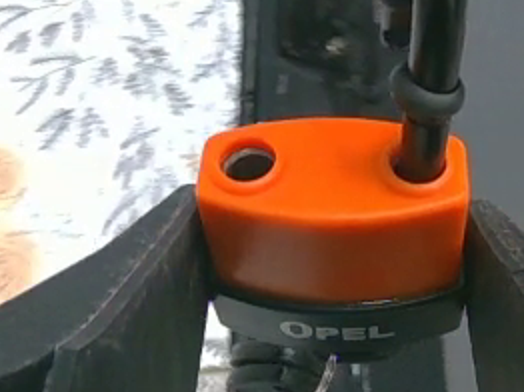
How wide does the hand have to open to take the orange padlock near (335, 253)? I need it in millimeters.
43
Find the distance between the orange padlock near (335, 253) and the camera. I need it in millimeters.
125
